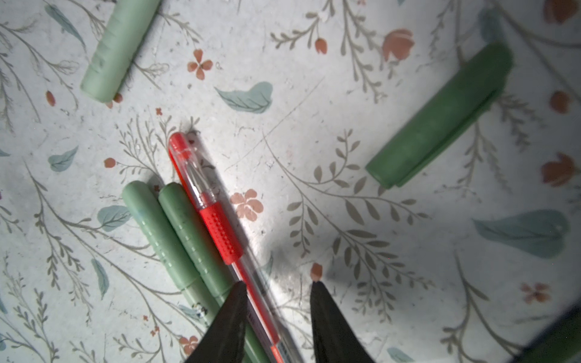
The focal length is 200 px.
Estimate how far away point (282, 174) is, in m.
0.099
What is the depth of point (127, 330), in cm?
13.5
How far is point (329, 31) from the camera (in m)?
0.086
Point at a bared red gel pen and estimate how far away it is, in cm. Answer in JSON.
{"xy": [182, 153], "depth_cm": 9.8}
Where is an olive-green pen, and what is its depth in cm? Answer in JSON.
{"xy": [192, 233], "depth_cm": 10.0}
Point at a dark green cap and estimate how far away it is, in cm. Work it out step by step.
Location: (467, 96)
Edge pixels: (429, 101), (462, 133)
Size in the image = sqrt((462 - 429)**2 + (133 - 101)**2) = 46 px
Real size ~ 1.8 cm
Depth = focal length * real size / size in the image = 200 * 1.8 / 46 = 7.8 cm
